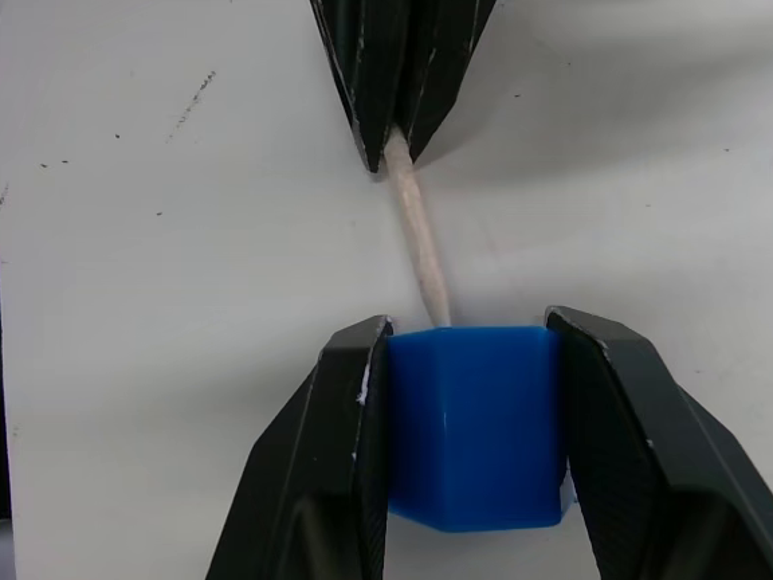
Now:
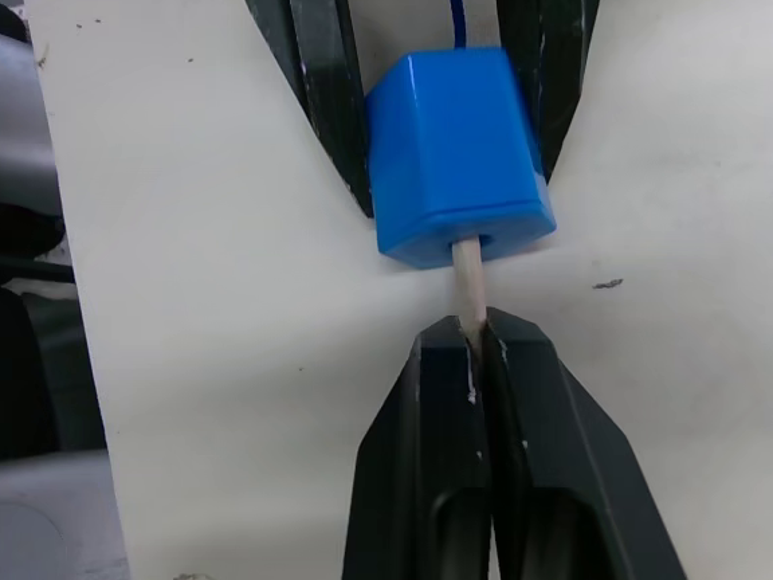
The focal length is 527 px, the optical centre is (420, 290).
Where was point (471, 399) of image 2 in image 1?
on the gripper
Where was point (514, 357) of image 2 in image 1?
on the gripper
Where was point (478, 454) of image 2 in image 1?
on the gripper
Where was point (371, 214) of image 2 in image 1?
moved
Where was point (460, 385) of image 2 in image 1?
on the gripper
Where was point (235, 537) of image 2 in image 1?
out of view
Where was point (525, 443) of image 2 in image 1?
on the gripper
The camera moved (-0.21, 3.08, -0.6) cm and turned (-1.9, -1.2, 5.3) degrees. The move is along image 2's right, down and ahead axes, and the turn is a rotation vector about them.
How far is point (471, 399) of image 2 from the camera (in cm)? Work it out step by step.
In image 1: it moves with the camera, so can't triangulate
Estimated depth ≈ 6.8 cm
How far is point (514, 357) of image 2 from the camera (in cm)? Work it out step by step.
In image 1: it moves with the camera, so can't triangulate
Estimated depth ≈ 7.6 cm
